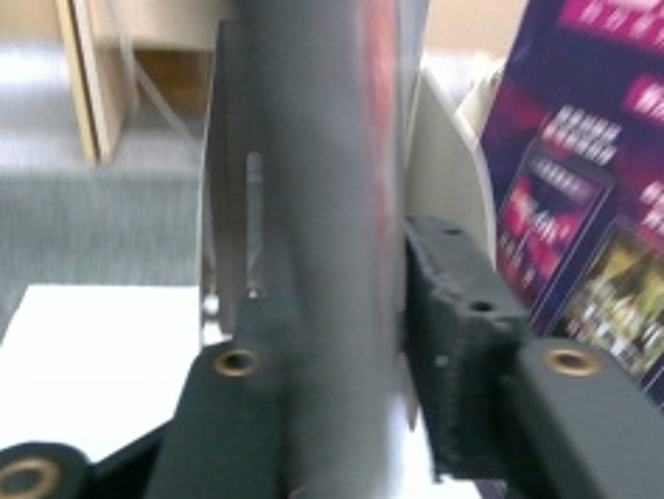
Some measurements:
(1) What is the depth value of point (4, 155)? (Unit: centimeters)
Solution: 157.8 cm or so.
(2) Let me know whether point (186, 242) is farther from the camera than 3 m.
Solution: No
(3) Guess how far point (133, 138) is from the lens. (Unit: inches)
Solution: Roughly 66.9 in from the viewpoint.
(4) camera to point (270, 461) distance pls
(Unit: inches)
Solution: I'd estimate 2.4 in.
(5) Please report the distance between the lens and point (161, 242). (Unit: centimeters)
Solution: Around 137.5 cm.
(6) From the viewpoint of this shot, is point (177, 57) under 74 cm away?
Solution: No
